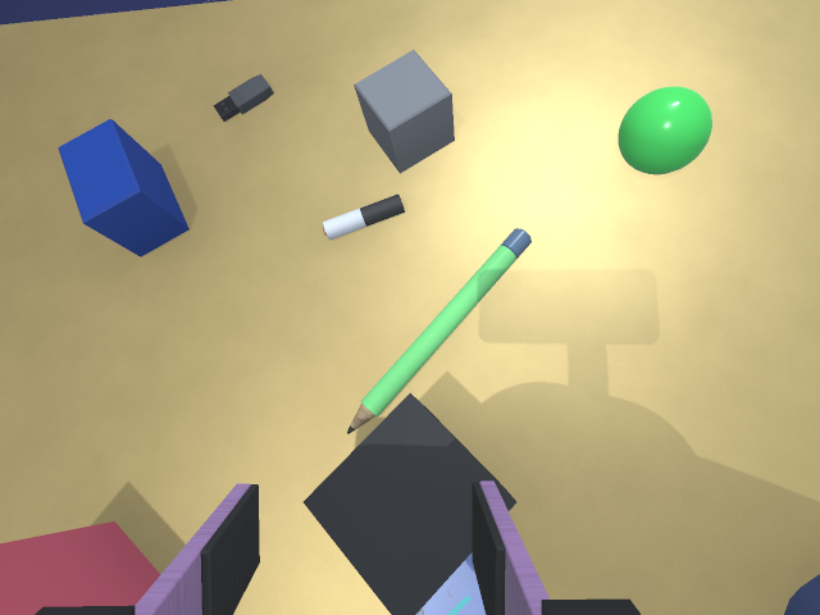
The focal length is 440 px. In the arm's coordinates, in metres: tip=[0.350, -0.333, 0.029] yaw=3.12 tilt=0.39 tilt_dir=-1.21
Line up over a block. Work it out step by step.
Block: pixel (404, 506)
Spot straight below the gripper: (380, 512)
Error right in the image ≈ 0.008 m
Error up in the image ≈ 0.001 m
Image right, in the arm's axes = (cos(yaw), sin(yaw)) = (cos(3.12), sin(3.12)) = (-1.000, 0.022)
Image up, in the arm's axes = (-sin(yaw), cos(yaw)) = (-0.022, -1.000)
Move = error right × image right + error up × image up = 0.008 × (-1.000, 0.022) + 0.001 × (-0.022, -1.000) = (-0.008, -0.001) m
New position = tip + move = (0.350, -0.333) + (-0.008, -0.001) = (0.342, -0.334) m
Length of the move = √((-0.008)² + (-0.001)²) = 0.008 m
Lined up already (within 0.02 m)? 0.008 < 0.02, so yes
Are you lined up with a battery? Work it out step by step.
Battery: pixel (363, 217)
Spot straight below the gripper: (380, 512)
Error right in the image ≈ -0.022 m
Error up in the image ≈ 0.137 m
Image right, in the arm's axes = (cos(yaw), sin(yaw)) = (cos(3.12), sin(3.12)) = (-1.000, 0.022)
Image up, in the arm's axes = (-sin(yaw), cos(yaw)) = (-0.022, -1.000)
Move = error right × image right + error up × image up = -0.022 × (-1.000, 0.022) + 0.137 × (-0.022, -1.000) = (0.019, -0.137) m
New position = tip + move = (0.350, -0.333) + (0.019, -0.137) = (0.369, -0.470) m
Length of the move = √(0.019² + (-0.137)²) = 0.138 m
Lined up (within 0.02 m)? 0.138 ≥ 0.02, so no
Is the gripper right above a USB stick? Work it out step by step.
USB stick: pixel (244, 98)
Spot straight below the gripper: (380, 512)
Error right in the image ≈ -0.102 m
Error up in the image ≈ 0.229 m
Image right, in the arm's axes = (cos(yaw), sin(yaw)) = (cos(3.12), sin(3.12)) = (-1.000, 0.022)
Image up, in the arm's axes = (-sin(yaw), cos(yaw)) = (-0.022, -1.000)
Move = error right × image right + error up × image up = -0.102 × (-1.000, 0.022) + 0.229 × (-0.022, -1.000) = (0.097, -0.231) m
New position = tip + move = (0.350, -0.333) + (0.097, -0.231) = (0.447, -0.564) m
Length of the move = √(0.097² + (-0.231)²) = 0.251 m
Lined up (within 0.02 m)? 0.251 ≥ 0.02, so no
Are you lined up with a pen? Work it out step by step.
Pen: pixel (441, 328)
Spot straight below the gripper: (380, 512)
Error right in the image ≈ 0.018 m
Error up in the image ≈ 0.073 m
Image right, in the arm's axes = (cos(yaw), sin(yaw)) = (cos(3.12), sin(3.12)) = (-1.000, 0.022)
Image up, in the arm's axes = (-sin(yaw), cos(yaw)) = (-0.022, -1.000)
Move = error right × image right + error up × image up = 0.018 × (-1.000, 0.022) + 0.073 × (-0.022, -1.000) = (-0.020, -0.073) m
New position = tip + move = (0.350, -0.333) + (-0.020, -0.073) = (0.330, -0.406) m
Length of the move = √((-0.020)² + (-0.073)²) = 0.076 m
Lined up (within 0.02 m)? 0.076 ≥ 0.02, so no
